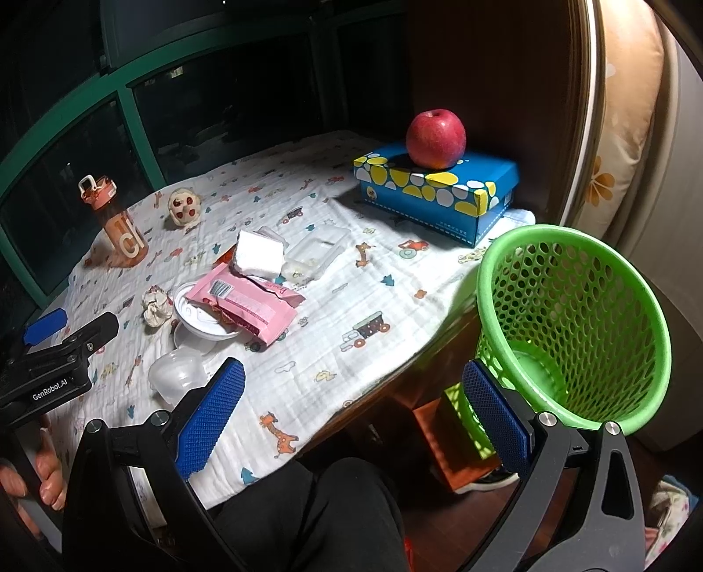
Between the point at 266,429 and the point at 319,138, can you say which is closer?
the point at 266,429

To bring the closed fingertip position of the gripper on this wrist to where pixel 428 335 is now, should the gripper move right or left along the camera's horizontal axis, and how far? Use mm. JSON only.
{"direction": "right", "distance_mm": 74}

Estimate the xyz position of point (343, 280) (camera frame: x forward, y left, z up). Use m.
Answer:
(0.341, 0.013, 0.005)

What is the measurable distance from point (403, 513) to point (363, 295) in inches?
26.03

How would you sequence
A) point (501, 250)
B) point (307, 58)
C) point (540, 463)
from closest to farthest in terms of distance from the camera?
point (540, 463) < point (501, 250) < point (307, 58)

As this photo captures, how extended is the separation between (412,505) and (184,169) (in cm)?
115.6

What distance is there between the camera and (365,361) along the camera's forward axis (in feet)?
0.81

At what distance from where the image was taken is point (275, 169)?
26.13 inches

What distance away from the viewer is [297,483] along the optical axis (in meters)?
0.29

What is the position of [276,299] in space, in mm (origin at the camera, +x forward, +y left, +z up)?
(302, 88, -17)

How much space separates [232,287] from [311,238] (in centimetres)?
15.9

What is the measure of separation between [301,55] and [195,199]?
1.880 ft

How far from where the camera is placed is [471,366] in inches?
3.92

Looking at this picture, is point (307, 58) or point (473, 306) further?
point (307, 58)

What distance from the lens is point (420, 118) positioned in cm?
30.4

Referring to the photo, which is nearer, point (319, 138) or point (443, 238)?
point (443, 238)

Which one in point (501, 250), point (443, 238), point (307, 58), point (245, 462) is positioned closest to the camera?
point (245, 462)

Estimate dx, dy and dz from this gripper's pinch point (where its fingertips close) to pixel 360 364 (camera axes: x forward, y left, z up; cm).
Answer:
(11.7, -0.6, -3.8)

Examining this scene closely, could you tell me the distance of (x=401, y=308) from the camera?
290mm

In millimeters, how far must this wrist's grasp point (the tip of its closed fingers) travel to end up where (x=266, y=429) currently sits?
153

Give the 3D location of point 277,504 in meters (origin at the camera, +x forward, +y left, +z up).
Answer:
(0.239, 0.092, -0.269)

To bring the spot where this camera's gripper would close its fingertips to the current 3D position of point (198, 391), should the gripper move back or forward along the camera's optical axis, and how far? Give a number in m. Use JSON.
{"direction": "back", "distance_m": 0.050}

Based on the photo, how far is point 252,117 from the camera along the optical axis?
0.67m

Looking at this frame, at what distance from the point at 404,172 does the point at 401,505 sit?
78.9 cm

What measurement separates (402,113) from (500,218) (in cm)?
45.6

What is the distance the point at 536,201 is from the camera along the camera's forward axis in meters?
0.35

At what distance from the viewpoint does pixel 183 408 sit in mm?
69
